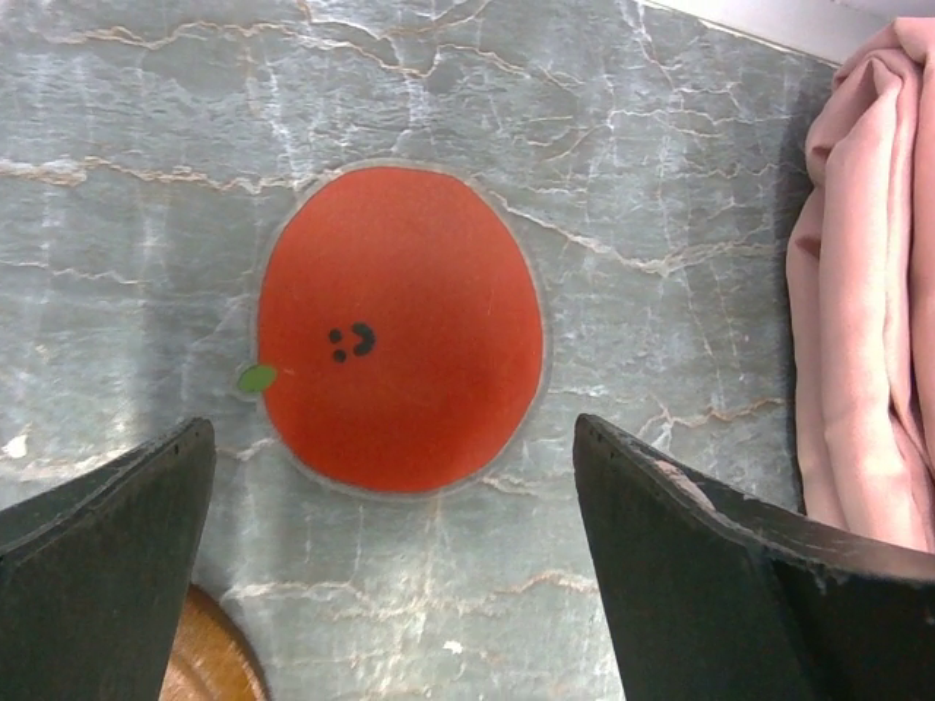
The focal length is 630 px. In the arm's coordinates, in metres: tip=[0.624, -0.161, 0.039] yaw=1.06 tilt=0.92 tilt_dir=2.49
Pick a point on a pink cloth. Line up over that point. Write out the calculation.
Pink cloth: at (897, 244)
Where the gripper would land: (379, 425)
Error right in the picture ≈ 0.120 m
Error up in the picture ≈ 0.044 m
Picture right, in the arm's axes = (cos(yaw), sin(yaw)) = (cos(1.06), sin(1.06)) = (0.489, 0.872)
Picture up, in the arm's axes = (-sin(yaw), cos(yaw)) = (-0.872, 0.489)
Move = error right × picture right + error up × picture up = 0.120 × (0.489, 0.872) + 0.044 × (-0.872, 0.489) = (0.020, 0.126) m
Target = tip + move = (0.624, -0.161) + (0.020, 0.126) = (0.644, -0.035) m
Distance to move = √(0.020² + 0.126²) = 0.128 m
Lined up before the move (within 0.02 m)? 0.128 ≥ 0.02, so no
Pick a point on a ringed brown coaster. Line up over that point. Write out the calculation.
Ringed brown coaster: at (214, 672)
Where the gripper would land: (379, 425)
Error right in the picture ≈ -0.042 m
Error up in the picture ≈ -0.059 m
Picture right, in the arm's axes = (cos(yaw), sin(yaw)) = (cos(1.06), sin(1.06)) = (0.489, 0.872)
Picture up, in the arm's axes = (-sin(yaw), cos(yaw)) = (-0.872, 0.489)
Move = error right × picture right + error up × picture up = -0.042 × (0.489, 0.872) + (-0.059) × (-0.872, 0.489) = (0.031, -0.065) m
Target = tip + move = (0.624, -0.161) + (0.031, -0.065) = (0.655, -0.226) m
Distance to move = √(0.031² + (-0.065)²) = 0.072 m
Lined up before the move (within 0.02 m)? 0.072 ≥ 0.02, so no
